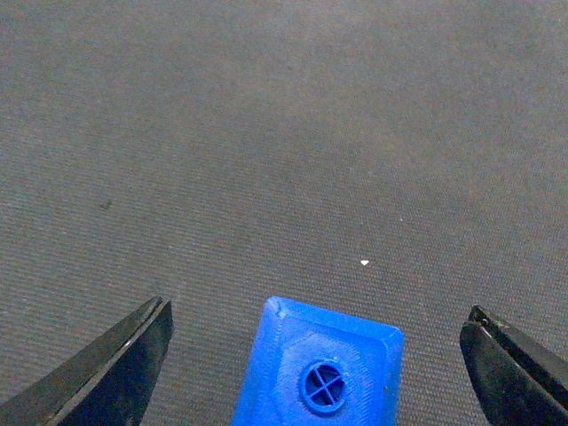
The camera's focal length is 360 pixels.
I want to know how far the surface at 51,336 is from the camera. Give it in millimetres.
166 mm

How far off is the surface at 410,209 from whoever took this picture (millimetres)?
206 mm

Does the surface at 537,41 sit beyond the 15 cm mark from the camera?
yes

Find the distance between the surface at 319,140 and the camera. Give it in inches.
9.0 in

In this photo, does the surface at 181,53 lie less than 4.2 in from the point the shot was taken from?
no

